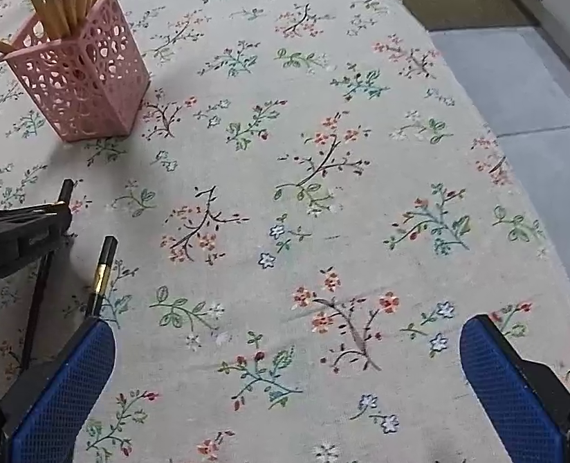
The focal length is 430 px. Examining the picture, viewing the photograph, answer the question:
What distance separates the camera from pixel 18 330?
0.23m

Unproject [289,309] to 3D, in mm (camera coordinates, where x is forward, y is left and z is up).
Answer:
(218, -2, -40)

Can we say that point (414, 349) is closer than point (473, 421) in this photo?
No

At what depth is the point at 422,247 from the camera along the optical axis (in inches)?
8.76

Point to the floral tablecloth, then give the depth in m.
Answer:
(322, 165), 0.262 m

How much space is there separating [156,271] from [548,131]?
68.4cm

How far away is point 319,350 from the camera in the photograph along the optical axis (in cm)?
20.4

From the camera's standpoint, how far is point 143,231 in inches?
10.18

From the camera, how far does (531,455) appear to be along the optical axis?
69mm

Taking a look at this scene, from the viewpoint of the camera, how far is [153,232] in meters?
0.26

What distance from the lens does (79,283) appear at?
0.25 m

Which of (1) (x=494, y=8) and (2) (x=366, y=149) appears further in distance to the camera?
(1) (x=494, y=8)

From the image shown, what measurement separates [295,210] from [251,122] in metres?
0.08

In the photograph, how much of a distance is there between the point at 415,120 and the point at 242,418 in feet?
0.69

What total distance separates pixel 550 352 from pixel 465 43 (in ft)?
2.53

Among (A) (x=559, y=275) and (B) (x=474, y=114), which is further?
(B) (x=474, y=114)

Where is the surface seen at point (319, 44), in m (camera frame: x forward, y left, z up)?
(0.325, -0.028, 0.152)

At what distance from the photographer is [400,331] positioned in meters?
0.20
